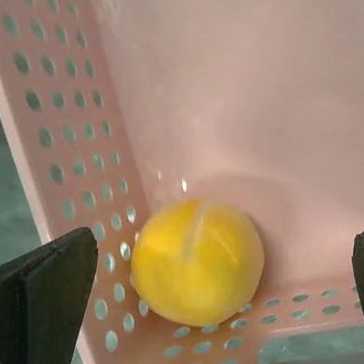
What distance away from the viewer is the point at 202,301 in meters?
0.187

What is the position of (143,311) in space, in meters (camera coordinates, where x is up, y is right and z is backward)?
(-0.065, -0.019, -0.221)

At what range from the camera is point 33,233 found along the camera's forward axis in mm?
279

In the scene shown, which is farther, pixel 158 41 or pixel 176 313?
pixel 158 41

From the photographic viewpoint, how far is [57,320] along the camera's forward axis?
12.2cm

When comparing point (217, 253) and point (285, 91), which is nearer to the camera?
point (217, 253)

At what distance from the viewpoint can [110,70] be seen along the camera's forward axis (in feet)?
0.771

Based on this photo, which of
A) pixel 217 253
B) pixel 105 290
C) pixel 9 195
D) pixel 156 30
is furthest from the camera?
pixel 9 195

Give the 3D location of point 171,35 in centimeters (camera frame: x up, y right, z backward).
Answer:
(7.6, -0.5, -22.7)

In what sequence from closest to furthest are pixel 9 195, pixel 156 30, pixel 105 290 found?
pixel 105 290 < pixel 156 30 < pixel 9 195

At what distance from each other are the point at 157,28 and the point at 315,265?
0.150 metres

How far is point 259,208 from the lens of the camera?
0.230 metres

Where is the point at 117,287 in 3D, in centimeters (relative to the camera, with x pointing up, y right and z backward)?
(-5.0, -3.0, -21.2)

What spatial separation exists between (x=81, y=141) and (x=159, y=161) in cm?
5.0

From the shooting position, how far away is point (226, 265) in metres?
0.184

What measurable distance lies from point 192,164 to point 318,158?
67 millimetres

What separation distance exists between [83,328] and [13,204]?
122 millimetres

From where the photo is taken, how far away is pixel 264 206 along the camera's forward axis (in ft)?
0.750

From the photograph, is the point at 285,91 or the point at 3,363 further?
the point at 285,91

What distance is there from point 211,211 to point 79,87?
84 millimetres

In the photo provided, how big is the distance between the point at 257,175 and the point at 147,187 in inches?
2.47

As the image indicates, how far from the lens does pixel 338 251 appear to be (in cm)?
22.0

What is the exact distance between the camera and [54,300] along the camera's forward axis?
0.121m
